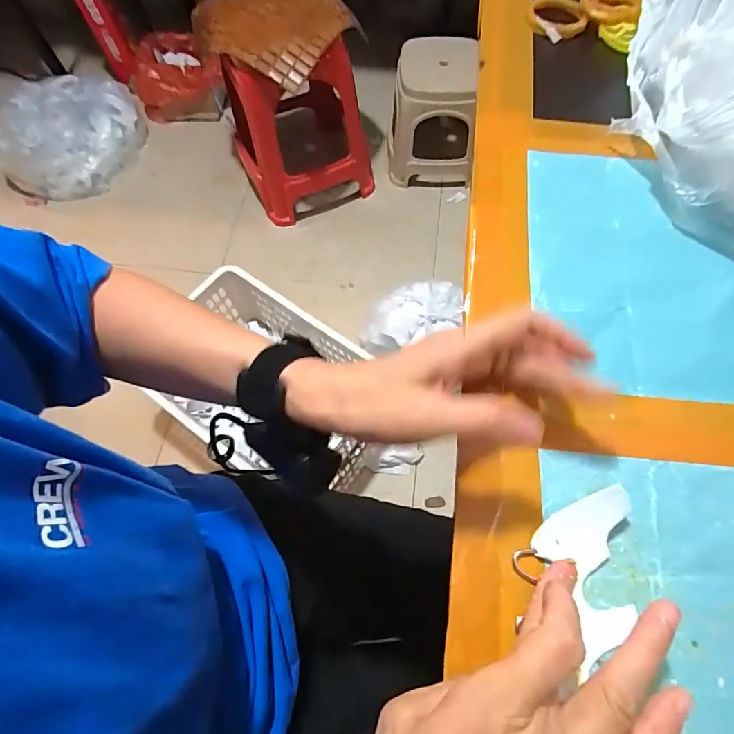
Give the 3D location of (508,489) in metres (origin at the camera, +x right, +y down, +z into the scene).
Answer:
(0.087, 0.074, 0.257)

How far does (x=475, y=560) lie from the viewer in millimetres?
245

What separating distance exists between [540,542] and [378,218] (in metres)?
1.225

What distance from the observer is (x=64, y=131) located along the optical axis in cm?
133.4

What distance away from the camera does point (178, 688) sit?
0.807 feet

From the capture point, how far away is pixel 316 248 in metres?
1.272

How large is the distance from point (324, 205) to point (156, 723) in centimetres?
131.1

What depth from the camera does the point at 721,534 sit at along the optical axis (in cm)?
24.1

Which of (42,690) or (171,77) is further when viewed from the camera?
(171,77)

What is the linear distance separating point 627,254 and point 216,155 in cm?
139.4

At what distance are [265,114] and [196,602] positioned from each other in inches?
42.61

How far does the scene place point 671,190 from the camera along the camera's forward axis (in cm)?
32.8

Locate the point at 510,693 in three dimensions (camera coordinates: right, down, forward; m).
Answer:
(0.057, 0.129, 0.165)

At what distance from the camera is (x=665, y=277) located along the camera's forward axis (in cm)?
31.5

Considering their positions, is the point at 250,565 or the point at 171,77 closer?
the point at 250,565

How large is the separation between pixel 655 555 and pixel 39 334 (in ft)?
1.194

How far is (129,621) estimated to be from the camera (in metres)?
0.229

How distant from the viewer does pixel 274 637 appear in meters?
0.369

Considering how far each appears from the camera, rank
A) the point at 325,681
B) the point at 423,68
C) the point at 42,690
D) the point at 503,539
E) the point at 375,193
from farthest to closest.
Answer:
the point at 375,193 > the point at 423,68 > the point at 325,681 > the point at 503,539 > the point at 42,690

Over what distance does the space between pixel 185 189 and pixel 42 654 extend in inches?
61.38

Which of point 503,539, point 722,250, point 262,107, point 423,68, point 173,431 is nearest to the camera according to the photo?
point 503,539

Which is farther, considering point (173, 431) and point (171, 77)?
point (171, 77)

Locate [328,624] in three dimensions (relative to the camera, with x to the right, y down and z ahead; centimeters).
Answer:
(-3.5, 24.5, 41.2)
